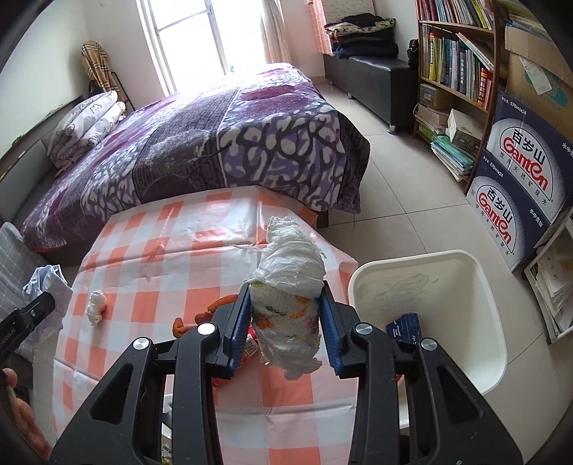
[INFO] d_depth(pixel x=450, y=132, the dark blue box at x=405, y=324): 23.2 centimeters.
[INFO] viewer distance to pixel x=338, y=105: 140.8 centimeters.
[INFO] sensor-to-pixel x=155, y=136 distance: 54.3 centimeters.
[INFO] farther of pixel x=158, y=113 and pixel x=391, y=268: Pixel x=158, y=113.
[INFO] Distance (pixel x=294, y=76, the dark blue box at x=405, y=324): 97.9 centimeters.
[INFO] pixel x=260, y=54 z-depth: 172.2 centimeters.
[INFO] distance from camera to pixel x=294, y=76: 77.9 centimeters.
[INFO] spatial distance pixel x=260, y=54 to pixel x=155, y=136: 196.6 centimeters.
